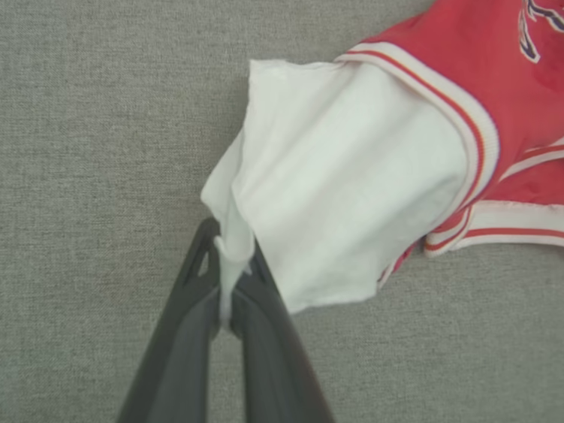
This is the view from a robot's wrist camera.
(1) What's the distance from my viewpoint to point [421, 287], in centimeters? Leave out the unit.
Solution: 19.5
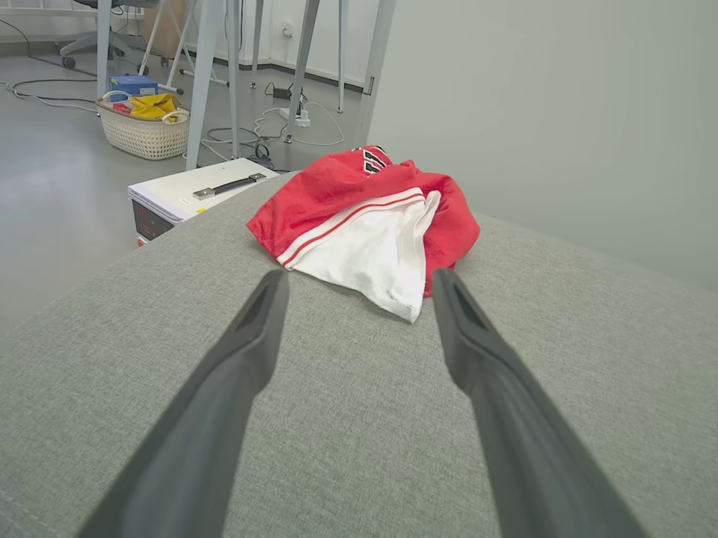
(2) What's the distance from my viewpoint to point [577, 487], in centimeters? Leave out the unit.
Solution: 5.5
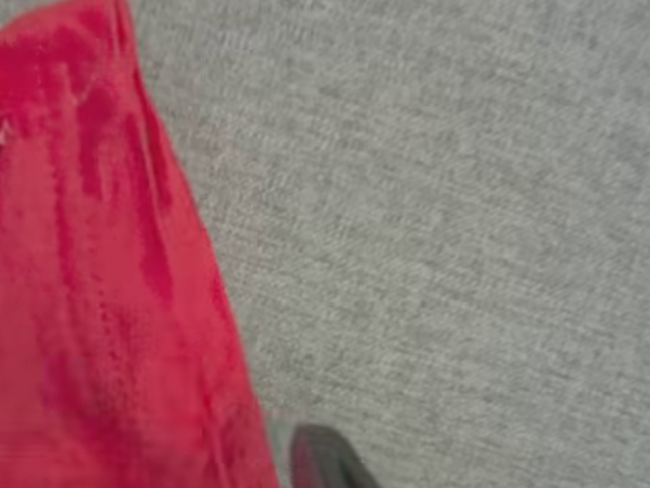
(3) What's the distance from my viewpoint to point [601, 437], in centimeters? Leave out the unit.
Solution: 17.0
